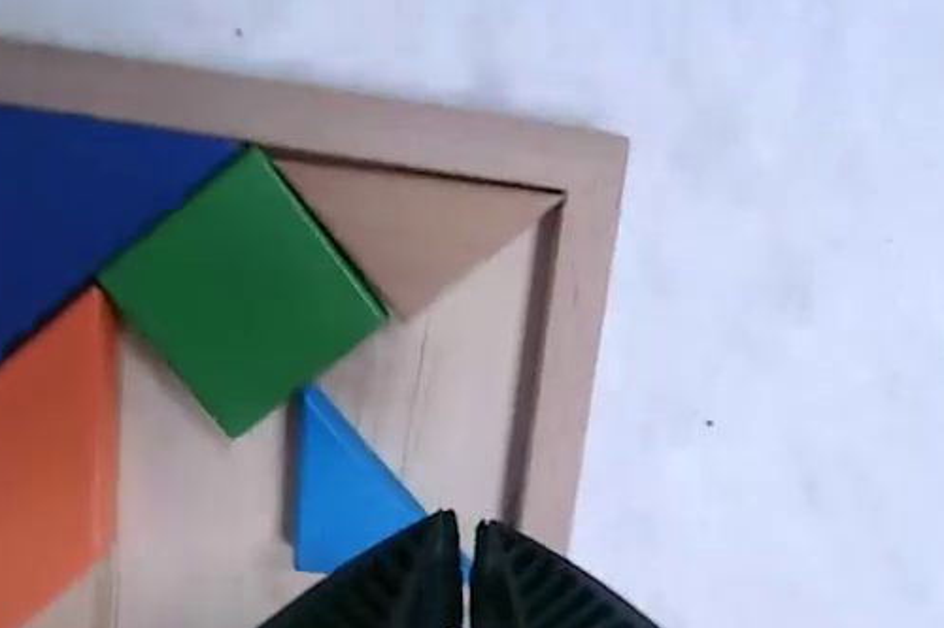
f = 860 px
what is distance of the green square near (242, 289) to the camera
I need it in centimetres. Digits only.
14.4
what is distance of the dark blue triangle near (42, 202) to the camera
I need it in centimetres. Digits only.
14.1
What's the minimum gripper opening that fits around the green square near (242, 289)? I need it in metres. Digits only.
0.035
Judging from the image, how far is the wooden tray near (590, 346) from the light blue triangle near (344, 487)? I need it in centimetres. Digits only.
5.2
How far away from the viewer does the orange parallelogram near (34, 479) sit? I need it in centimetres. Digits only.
15.2
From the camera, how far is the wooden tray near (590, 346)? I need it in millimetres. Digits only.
151
